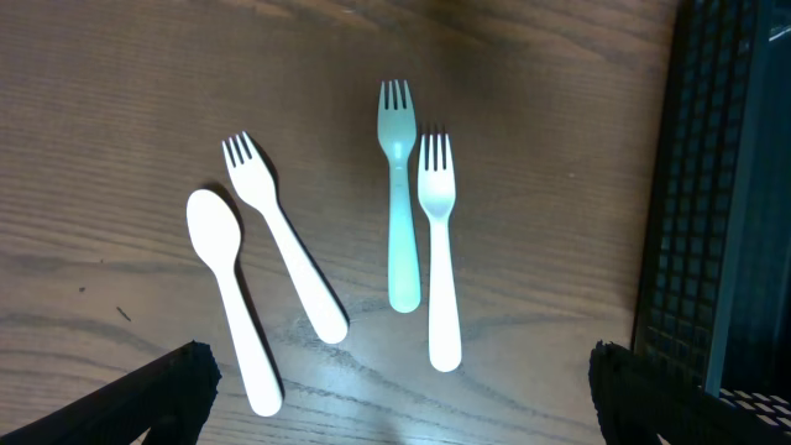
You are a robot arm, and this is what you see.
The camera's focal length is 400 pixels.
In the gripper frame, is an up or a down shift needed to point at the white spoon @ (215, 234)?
For pointing at the white spoon @ (215, 234), the required vertical shift in the gripper's own frame is down.
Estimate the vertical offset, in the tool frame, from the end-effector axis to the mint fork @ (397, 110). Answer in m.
The TCP, moving up or down in the end effector's frame to center on the mint fork @ (397, 110), needs to go 0.021 meters up.
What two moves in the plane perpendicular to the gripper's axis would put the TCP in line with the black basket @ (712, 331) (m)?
Aligning the claw with the black basket @ (712, 331) in gripper coordinates takes 0.163 meters right and 0.069 meters down.
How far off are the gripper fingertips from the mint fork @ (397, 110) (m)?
The fingertips are 0.207 meters from the mint fork @ (397, 110).
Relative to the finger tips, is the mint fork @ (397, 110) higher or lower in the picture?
In the picture, the mint fork @ (397, 110) appears higher than the finger tips.
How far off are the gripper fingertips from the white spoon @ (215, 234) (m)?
The fingertips are 0.218 meters from the white spoon @ (215, 234).
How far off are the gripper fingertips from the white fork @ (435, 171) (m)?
The fingertips are 0.196 meters from the white fork @ (435, 171).
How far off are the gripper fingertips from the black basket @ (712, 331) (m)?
The fingertips are 0.198 meters from the black basket @ (712, 331).
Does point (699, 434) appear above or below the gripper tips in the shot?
Point (699, 434) appears below the gripper tips in the shot.
